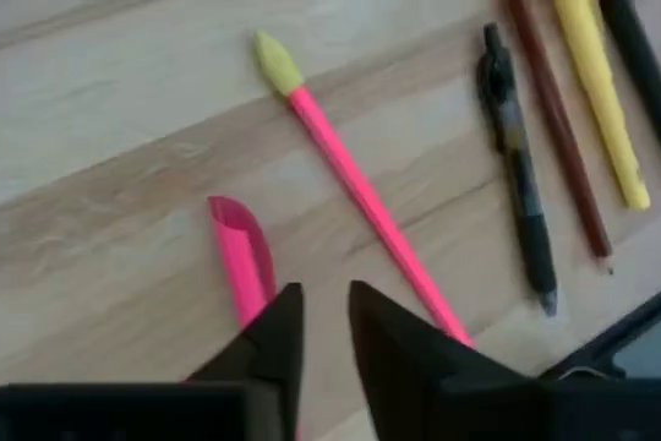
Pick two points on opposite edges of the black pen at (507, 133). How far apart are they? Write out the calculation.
Actual size ≈ 14.5 cm
Opposite edges: (485, 27), (546, 313)
Size in the image = √((546 - 485)² + (313 - 27)²) = 292 px
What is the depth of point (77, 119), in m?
0.129
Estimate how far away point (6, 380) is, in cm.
13.3
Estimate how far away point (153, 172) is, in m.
0.139
